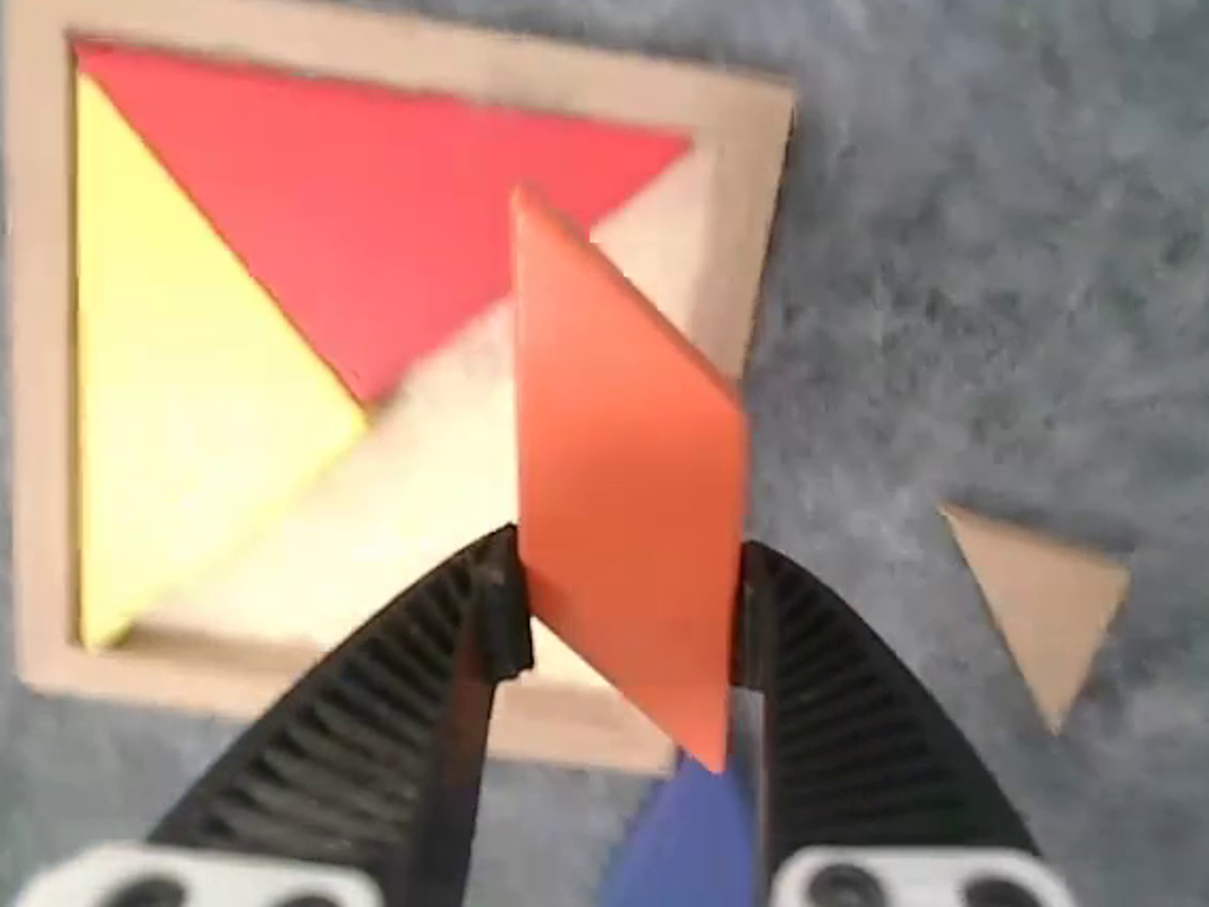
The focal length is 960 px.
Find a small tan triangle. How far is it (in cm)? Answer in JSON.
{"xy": [1039, 592], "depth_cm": 17.2}
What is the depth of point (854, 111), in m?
0.160
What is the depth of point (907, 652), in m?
0.184
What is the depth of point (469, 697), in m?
0.100
